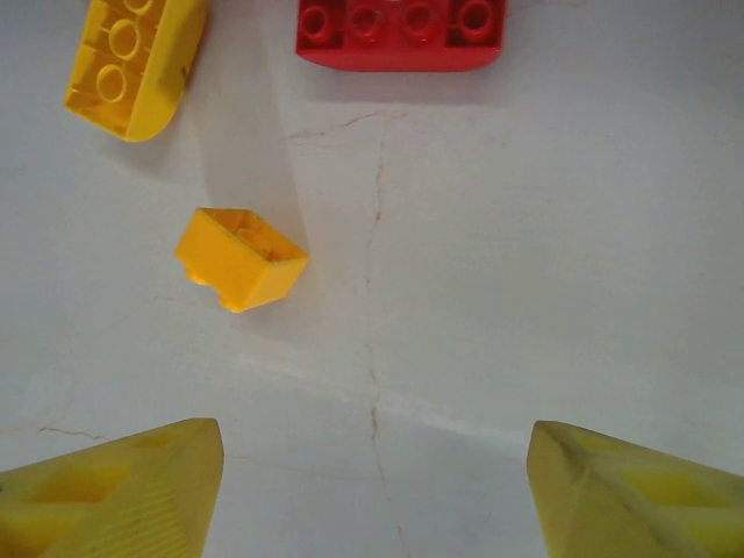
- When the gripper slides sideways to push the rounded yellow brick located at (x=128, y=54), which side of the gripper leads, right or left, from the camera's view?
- Left.
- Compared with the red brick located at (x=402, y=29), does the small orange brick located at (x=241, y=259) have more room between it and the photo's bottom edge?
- No.
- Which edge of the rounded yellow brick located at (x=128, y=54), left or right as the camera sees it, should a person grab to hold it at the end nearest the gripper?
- Right.
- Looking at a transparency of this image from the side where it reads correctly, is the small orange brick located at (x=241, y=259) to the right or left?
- Left.
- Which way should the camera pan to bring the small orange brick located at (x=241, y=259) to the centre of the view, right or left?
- Left.
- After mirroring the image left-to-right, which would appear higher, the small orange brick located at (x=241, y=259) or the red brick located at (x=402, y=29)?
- The red brick.
